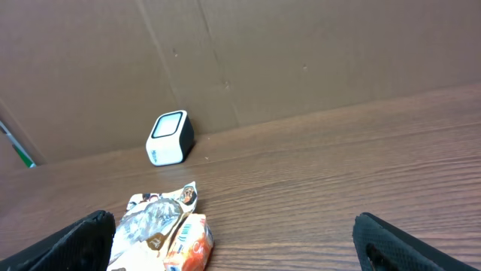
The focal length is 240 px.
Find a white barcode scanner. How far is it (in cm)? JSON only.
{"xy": [169, 144], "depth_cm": 55.5}
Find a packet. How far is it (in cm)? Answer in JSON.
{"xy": [189, 251], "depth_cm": 27.7}
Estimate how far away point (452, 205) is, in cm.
28.0
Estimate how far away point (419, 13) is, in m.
0.48
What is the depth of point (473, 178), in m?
0.30
